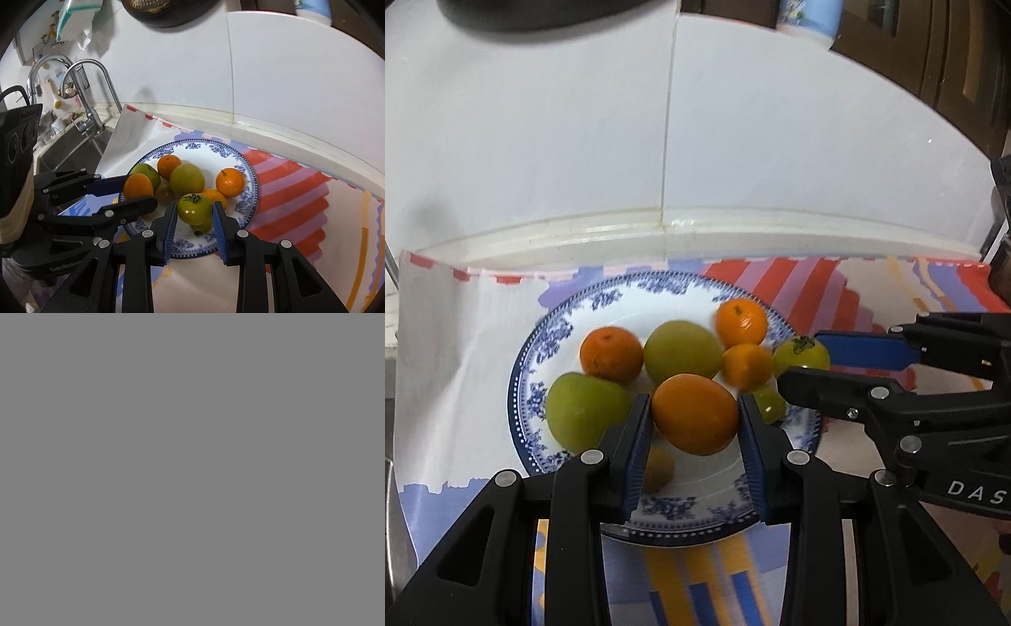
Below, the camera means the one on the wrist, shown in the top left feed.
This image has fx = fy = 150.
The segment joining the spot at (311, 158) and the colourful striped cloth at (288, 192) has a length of 8 centimetres.
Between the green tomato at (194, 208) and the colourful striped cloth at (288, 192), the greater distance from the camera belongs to the colourful striped cloth.
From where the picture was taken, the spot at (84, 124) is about 42 centimetres away.
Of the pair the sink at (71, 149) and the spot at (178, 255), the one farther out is the sink at (71, 149).
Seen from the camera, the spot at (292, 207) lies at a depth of 18 centimetres.
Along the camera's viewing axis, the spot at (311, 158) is 19 centimetres out.
